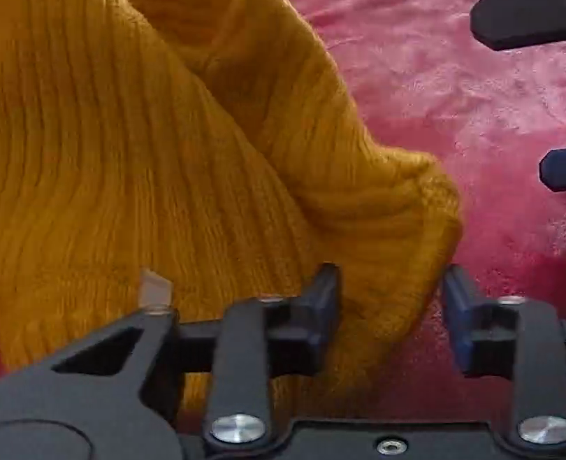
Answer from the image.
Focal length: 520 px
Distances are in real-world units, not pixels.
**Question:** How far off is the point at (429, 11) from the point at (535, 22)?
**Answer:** 28.4 centimetres

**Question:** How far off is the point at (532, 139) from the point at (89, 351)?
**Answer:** 24.6 centimetres

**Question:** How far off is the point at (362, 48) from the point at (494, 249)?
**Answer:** 17.1 centimetres

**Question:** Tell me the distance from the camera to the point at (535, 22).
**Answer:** 10.7 centimetres

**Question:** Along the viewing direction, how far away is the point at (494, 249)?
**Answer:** 20.6 centimetres

